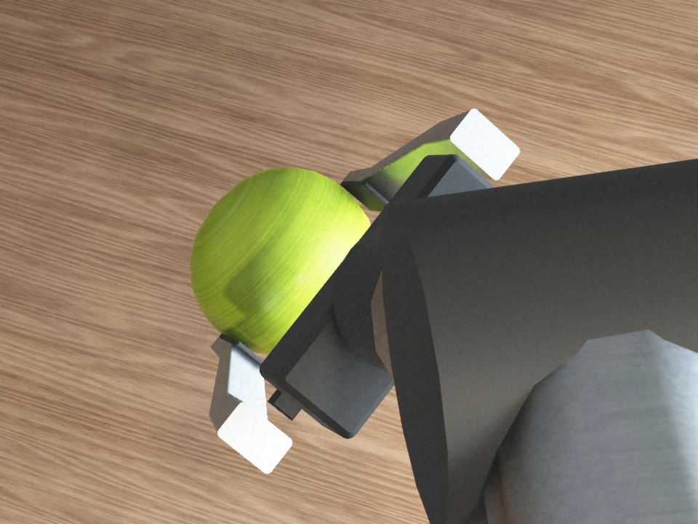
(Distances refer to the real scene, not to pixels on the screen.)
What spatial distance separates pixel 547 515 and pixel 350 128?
2.336 feet

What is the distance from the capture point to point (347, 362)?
0.470 meters

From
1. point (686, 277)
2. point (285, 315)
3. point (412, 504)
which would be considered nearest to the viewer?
point (686, 277)

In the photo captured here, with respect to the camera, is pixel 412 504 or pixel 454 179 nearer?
pixel 454 179

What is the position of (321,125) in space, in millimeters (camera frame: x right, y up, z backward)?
(-17, 83, -998)

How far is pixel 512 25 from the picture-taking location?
105.4 centimetres

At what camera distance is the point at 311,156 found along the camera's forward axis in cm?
98.2

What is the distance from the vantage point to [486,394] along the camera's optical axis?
315mm

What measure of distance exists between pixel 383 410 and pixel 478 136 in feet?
1.219

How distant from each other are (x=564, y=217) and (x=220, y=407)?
208 mm

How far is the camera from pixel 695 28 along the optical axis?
3.449 feet

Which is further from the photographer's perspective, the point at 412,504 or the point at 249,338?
the point at 412,504

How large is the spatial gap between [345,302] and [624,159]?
1.821 ft

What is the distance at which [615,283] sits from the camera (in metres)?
0.320

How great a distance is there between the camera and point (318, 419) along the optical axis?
1.567 feet

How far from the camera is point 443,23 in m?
1.056

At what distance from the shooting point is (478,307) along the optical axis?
31.7cm

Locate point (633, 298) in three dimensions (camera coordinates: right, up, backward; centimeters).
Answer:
(5.5, -0.7, -31.9)

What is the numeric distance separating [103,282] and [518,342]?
24.76 inches

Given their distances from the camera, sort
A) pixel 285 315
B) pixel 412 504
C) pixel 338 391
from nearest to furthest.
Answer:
pixel 338 391 → pixel 285 315 → pixel 412 504

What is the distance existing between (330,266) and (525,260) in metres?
0.247

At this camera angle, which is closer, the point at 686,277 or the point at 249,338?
the point at 686,277

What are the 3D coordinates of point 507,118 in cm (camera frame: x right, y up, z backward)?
(9.6, 8.8, -100.1)
